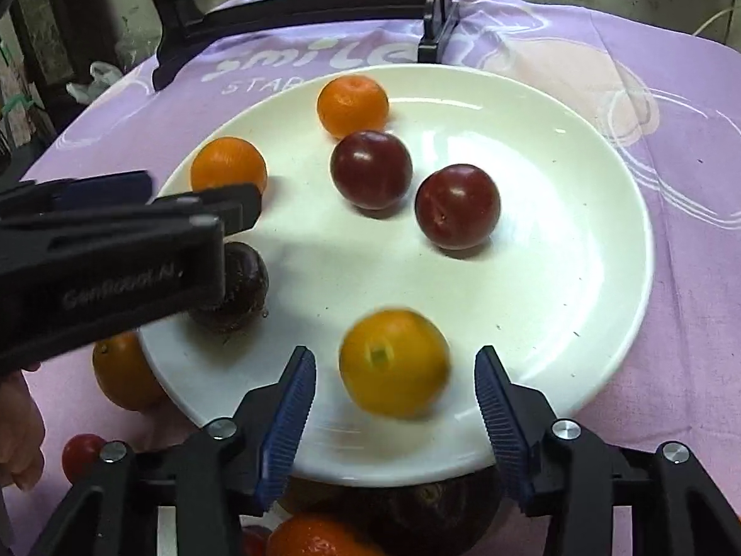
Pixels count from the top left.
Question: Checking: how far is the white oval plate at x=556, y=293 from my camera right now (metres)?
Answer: 0.162

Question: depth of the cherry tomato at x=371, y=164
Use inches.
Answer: 7.1

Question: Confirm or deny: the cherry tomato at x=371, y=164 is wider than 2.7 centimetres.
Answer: Yes.

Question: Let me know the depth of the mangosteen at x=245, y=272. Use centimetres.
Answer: 15.8

